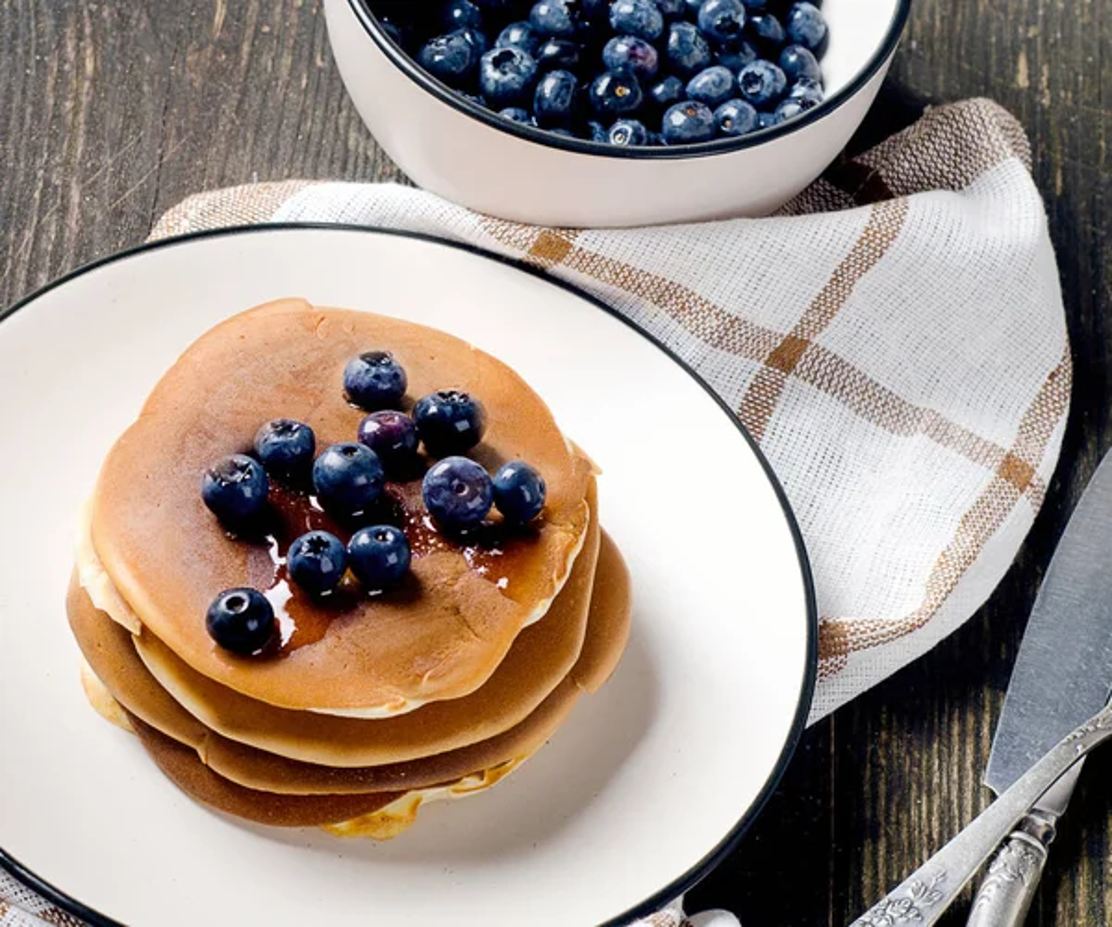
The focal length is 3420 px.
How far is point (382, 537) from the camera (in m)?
0.732
